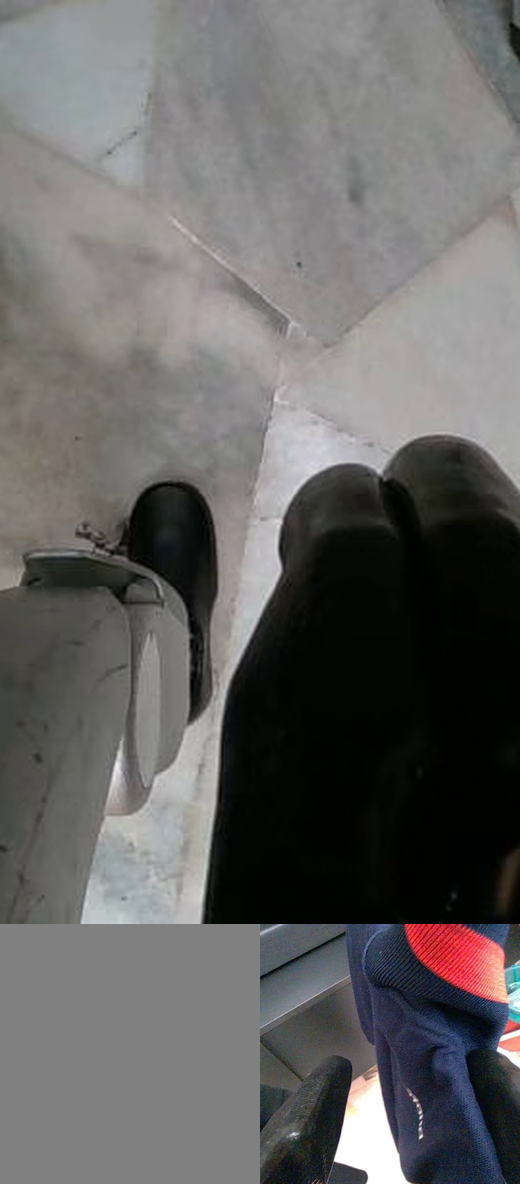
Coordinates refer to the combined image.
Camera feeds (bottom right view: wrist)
The scene depth at the navy cloth at pixel x=427, y=1048 is 0.078 meters.
From the spot at x=404, y=1073 to the navy cloth at pixel x=427, y=1048 it is 0.018 meters.
In the depth comparison of the spot at x=461, y=1071 and the spot at x=302, y=1013, the closer one is the spot at x=461, y=1071.
The Euclidean distance from the spot at x=470, y=1029 to the spot at x=461, y=1071 measures 0.018 meters.
From the spot at x=359, y=1125 to the spot at x=302, y=1013 it is 0.562 meters.
In the real scene, the spot at x=269, y=964 and the spot at x=487, y=1002 are separated by 0.578 meters, point to point.
The depth of the spot at x=269, y=964 exceeds that of the spot at x=470, y=1029 by 0.436 meters.
In the depth comparison of the spot at x=359, y=1125 and the spot at x=404, y=1073, the closer one is the spot at x=404, y=1073.
